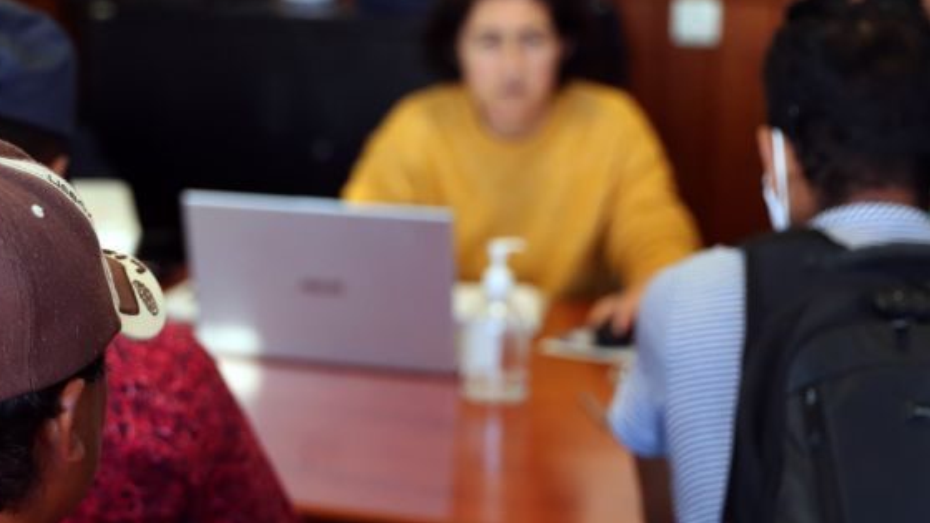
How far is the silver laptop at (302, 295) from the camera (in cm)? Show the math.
Opposite edges: (189, 271), (452, 291)
Real span: about 35.9 cm
Span in the image = sqrt((452 - 189)^2 + (291 - 271)^2) = 264 px
Focal length: about 1860 px
Distance from the camera = focal length * real span / span in the image = 1860 * 35.9 / 264 = 252.9 cm
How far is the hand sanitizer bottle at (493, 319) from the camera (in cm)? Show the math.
Opposite edges: (498, 237), (498, 403)
Real span: about 22.1 cm
Span in the image = 403 - 237 = 166 px
Distance from the camera = focal length * real span / span in the image = 1860 * 22.1 / 166 = 247.6 cm
